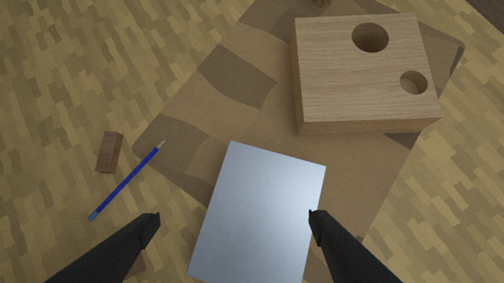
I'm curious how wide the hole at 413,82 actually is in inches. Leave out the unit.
1.3
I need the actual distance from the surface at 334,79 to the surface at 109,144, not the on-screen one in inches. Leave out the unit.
11.5
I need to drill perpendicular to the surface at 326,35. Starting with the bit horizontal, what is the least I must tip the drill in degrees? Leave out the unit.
90
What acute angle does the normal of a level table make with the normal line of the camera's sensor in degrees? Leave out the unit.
17
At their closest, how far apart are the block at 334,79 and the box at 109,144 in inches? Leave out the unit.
9.2
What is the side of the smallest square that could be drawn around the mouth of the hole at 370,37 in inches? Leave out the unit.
1.8
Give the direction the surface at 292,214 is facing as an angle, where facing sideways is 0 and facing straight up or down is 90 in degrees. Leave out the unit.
90
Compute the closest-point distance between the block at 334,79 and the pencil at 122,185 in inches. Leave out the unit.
6.9
